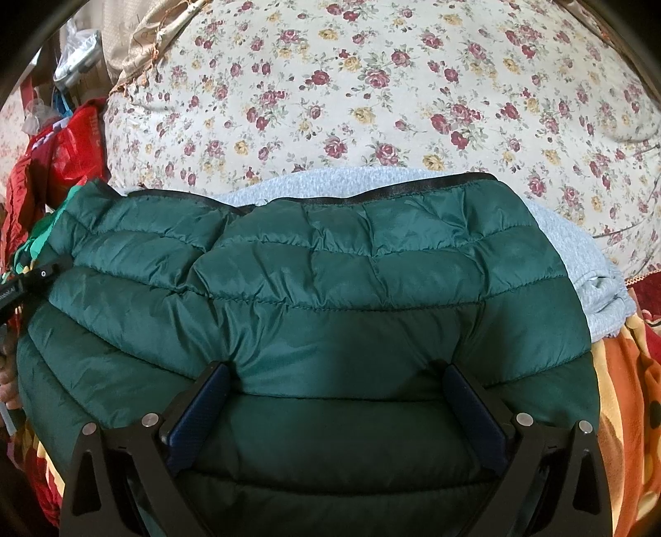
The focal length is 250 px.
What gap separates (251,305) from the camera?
0.12m

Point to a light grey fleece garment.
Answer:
(578,264)

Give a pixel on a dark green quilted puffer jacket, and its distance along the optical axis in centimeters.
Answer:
(331,281), 12.7 centimeters

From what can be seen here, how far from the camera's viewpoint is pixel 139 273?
12.7 cm

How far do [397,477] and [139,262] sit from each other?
178 mm

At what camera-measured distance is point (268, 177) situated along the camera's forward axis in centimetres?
29.9

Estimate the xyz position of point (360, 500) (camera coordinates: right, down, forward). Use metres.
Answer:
(0.009, 0.067, 0.063)

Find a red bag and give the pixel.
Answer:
(70, 144)

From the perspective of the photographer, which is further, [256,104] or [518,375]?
[256,104]

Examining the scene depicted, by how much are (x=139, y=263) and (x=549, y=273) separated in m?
0.25

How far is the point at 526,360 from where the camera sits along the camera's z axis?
0.10 meters

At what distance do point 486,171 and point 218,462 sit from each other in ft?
1.12

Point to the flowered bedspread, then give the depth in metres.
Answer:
(372,82), 0.235 metres

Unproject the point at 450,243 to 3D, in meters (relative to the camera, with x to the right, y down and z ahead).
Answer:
(0.072, -0.029, 0.143)

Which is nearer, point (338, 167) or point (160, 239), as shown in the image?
point (160, 239)

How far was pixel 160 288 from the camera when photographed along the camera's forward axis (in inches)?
4.86

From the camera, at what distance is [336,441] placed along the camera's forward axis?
0.284 ft

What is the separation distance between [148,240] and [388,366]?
168mm

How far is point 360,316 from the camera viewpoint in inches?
4.65

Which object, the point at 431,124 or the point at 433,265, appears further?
the point at 431,124

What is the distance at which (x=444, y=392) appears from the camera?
0.10 metres
